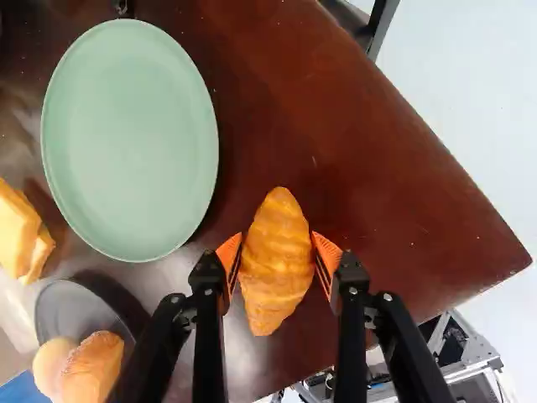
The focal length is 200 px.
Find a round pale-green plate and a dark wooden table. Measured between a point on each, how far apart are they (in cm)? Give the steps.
Round pale-green plate: pixel (131, 139), depth ≈ 22.2 cm
Dark wooden table: pixel (377, 171), depth ≈ 17.0 cm
Gap across the image ≈ 25.2 cm
Depth gap = 22.2 − 17.0 = 5.2 cm
Total distance = √(gap across the image² + depth gap²) = √(25.2² + 5.2²) = 25.7 cm
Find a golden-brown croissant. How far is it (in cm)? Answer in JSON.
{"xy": [276, 267], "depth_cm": 15.7}
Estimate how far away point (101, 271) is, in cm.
27.6
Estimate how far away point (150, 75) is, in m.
0.20
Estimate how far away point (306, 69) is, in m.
0.17
